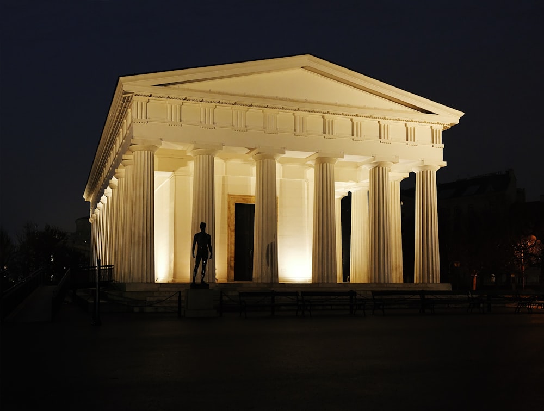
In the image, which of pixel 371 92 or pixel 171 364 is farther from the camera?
pixel 371 92

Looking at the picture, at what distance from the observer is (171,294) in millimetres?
27656

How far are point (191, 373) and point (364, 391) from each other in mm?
2668

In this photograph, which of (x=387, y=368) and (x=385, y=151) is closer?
(x=387, y=368)

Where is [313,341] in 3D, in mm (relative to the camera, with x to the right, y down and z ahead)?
(894, 2926, 14102)

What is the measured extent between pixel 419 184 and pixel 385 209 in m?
3.03

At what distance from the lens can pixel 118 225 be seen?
35.5 metres

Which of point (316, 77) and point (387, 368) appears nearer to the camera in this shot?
point (387, 368)

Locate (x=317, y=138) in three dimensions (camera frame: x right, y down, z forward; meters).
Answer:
(2.28, -3.31, 32.59)

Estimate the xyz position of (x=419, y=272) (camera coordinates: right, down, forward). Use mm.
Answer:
(7829, 3561, 34812)

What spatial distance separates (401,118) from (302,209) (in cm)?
761

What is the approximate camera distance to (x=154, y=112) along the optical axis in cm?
2977

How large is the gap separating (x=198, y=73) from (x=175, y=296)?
33.5 feet

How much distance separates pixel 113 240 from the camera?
37.3 meters

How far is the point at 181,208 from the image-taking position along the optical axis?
1390 inches

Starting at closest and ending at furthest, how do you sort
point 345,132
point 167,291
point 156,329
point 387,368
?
point 387,368 → point 156,329 → point 167,291 → point 345,132

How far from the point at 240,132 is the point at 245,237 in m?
7.56

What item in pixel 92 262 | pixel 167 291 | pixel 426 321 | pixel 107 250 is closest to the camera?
pixel 426 321

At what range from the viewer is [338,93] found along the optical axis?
109ft

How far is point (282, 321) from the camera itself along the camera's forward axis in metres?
20.7

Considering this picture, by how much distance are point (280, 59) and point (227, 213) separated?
9258mm

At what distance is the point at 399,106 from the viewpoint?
34.4 metres

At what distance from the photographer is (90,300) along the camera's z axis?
88.9 ft
